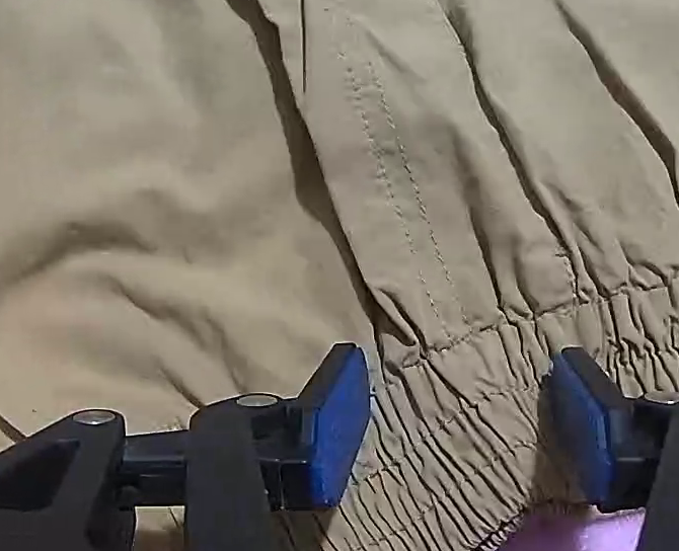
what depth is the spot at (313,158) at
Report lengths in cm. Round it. approx. 18 cm
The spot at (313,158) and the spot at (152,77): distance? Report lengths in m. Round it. approx. 0.06 m
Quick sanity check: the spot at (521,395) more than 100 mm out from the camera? yes
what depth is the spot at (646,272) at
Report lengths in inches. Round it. approx. 6 in
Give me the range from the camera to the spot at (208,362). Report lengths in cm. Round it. approx. 17 cm
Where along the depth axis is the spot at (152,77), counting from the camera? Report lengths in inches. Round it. approx. 8 in
